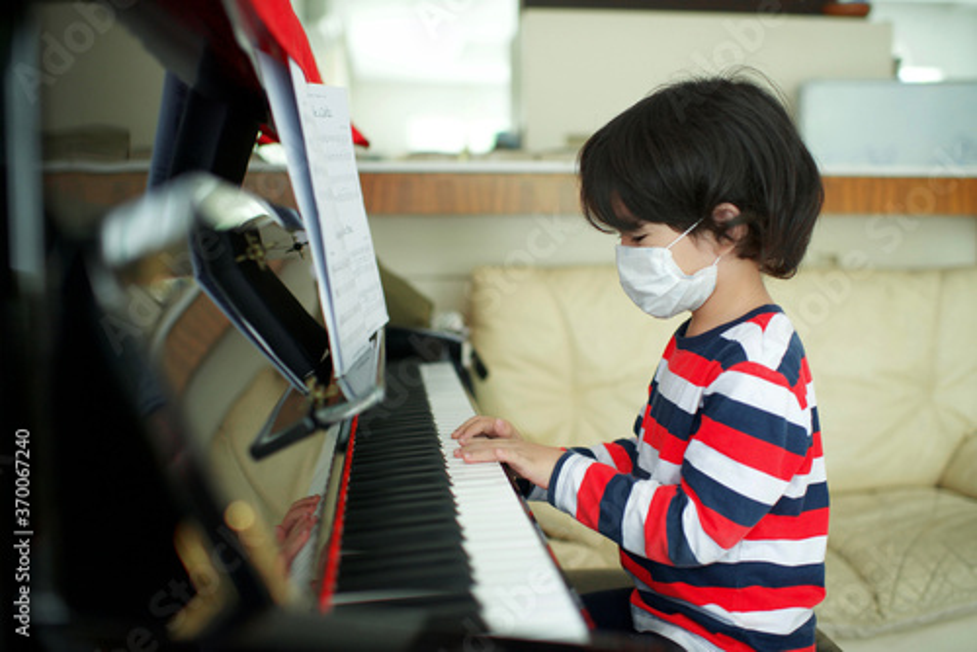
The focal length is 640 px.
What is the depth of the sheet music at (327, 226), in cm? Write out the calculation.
Edges: (260, 50), (343, 376)
Real size ≈ 30.9 cm
Size in the image = √((343 − 260)² + (376 − 50)²) = 336 px
Depth = focal length × real size ÷ size in the image = 640 × 30.9 ÷ 336 = 58.9 cm
